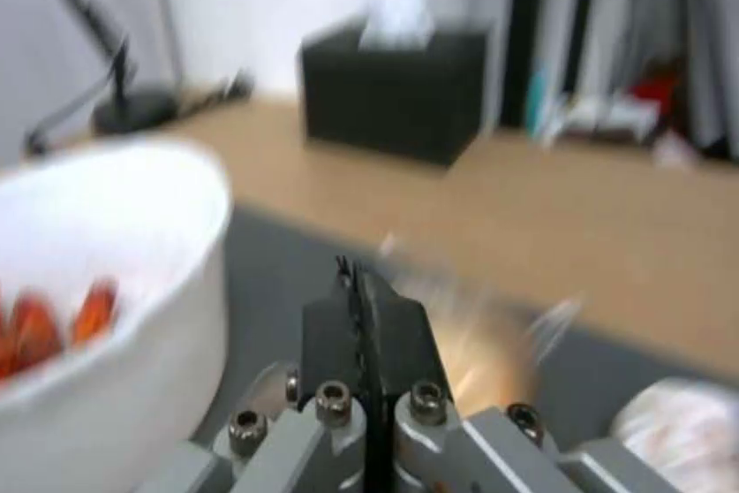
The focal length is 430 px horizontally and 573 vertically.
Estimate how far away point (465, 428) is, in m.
0.08
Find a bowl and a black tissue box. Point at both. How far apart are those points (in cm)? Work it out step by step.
Bowl: at (16, 466), depth ≈ 19.1 cm
Black tissue box: at (410, 103), depth ≈ 49.4 cm
Offset in the image plane ≈ 32.8 cm
Depth offset = 49.4 − 19.1 = 30.3 cm
Distance = √(offset in the image plane² + depth offset²) = √(32.8² + 30.3²) = 44.7 cm
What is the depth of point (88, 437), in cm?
20.6
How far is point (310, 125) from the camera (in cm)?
59.2
